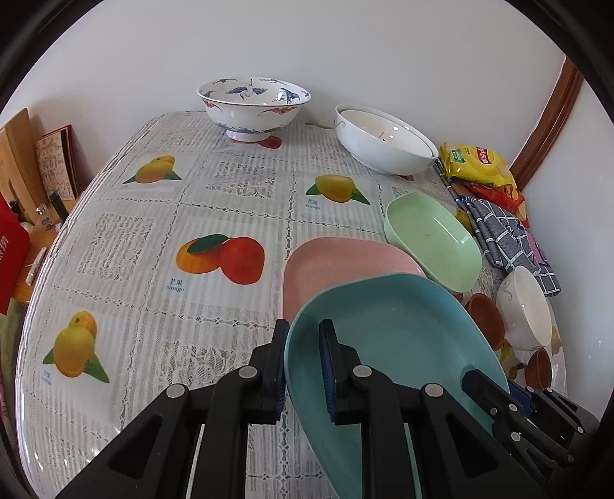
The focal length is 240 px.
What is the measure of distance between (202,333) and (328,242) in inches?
5.20

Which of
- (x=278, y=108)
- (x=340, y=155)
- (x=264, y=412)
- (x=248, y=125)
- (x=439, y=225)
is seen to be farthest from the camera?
(x=340, y=155)

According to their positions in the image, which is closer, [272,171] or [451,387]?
[451,387]

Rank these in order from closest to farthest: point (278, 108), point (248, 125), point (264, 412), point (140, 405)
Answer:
point (264, 412) → point (140, 405) → point (278, 108) → point (248, 125)

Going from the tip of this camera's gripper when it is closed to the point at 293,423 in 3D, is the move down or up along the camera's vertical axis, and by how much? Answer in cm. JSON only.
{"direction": "down", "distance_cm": 7.9}

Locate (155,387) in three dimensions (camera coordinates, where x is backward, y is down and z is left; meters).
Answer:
(-0.135, 0.090, 0.110)

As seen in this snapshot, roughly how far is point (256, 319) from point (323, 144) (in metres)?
0.330

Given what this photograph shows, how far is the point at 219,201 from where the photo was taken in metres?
0.246

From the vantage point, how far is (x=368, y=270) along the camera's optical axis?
0.695ft

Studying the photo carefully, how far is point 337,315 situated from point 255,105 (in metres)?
0.265

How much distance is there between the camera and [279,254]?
0.225 metres

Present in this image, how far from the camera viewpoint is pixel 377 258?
21.8cm

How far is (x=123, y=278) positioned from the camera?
173mm

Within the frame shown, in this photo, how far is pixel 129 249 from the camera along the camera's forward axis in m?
0.190

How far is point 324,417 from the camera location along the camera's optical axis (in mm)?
102

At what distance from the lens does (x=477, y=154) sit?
372 millimetres

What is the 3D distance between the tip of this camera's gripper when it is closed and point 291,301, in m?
0.050

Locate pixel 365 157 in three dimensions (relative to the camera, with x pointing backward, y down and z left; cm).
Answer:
(-32.5, -16.8, -9.5)

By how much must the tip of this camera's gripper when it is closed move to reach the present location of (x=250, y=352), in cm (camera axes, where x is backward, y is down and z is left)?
(-4.0, 3.0, 4.0)

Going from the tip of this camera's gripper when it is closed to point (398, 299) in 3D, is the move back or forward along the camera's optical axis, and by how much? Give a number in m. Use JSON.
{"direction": "forward", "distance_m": 0.023}

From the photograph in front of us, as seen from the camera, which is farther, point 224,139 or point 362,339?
point 224,139

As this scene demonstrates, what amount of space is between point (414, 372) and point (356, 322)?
5.5 centimetres

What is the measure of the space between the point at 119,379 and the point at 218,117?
333 millimetres

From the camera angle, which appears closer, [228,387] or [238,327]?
[228,387]

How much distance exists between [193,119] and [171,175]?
0.194 m

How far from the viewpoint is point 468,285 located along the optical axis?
22.5 centimetres

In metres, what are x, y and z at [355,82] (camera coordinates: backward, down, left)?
(-0.360, -0.372, -0.106)
